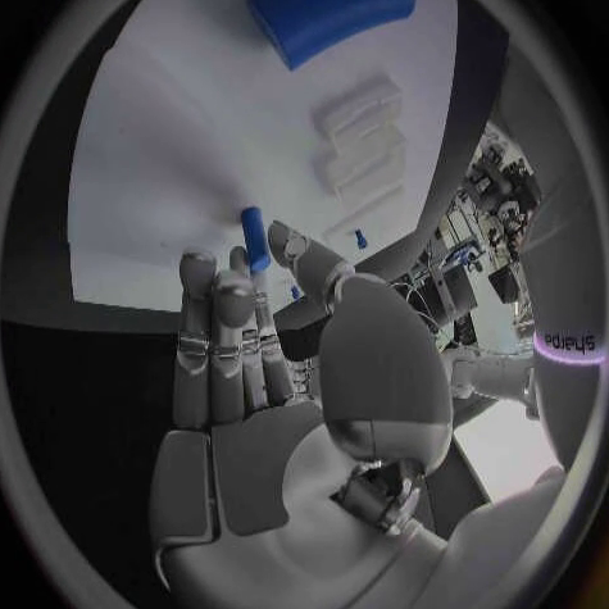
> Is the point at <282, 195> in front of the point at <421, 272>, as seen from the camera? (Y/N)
Y
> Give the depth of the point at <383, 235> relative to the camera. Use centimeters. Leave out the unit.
26.9
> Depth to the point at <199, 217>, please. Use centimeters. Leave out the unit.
11.5
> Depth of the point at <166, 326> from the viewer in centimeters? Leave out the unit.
26.0
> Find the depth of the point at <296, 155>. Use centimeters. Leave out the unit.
10.7
